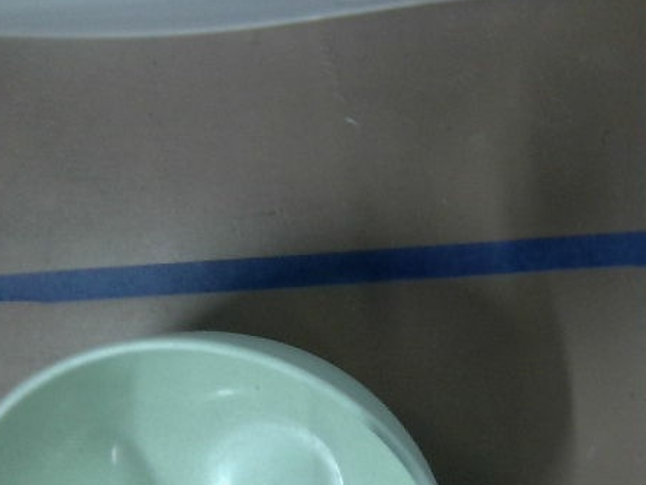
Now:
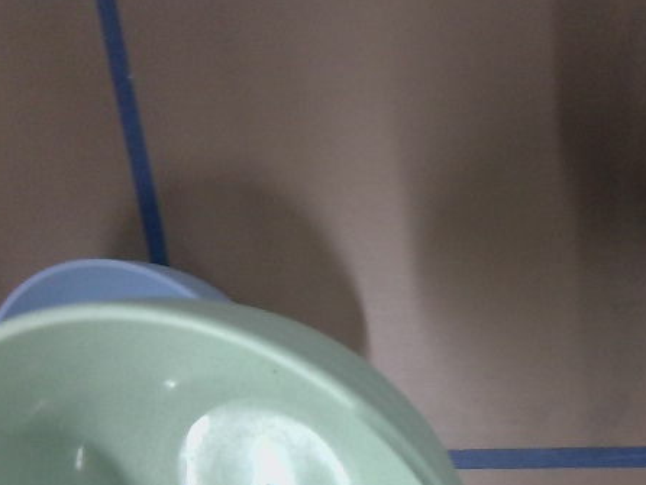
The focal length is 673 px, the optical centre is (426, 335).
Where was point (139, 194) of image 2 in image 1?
out of view
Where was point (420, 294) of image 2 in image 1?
out of view
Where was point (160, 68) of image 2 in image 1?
out of view
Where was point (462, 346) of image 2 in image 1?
out of view
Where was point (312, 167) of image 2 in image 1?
out of view
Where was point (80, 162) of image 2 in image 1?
out of view
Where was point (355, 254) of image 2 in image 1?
out of view
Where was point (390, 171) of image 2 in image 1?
out of view
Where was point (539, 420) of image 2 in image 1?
out of view
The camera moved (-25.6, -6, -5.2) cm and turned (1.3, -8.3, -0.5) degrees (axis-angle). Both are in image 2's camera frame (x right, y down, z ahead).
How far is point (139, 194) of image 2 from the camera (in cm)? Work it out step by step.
Match in image 1: out of view, so can't triangulate
Depth ≈ 31.3 cm
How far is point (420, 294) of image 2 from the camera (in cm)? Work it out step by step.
Match in image 1: out of view, so can't triangulate
Depth ≈ 29.8 cm
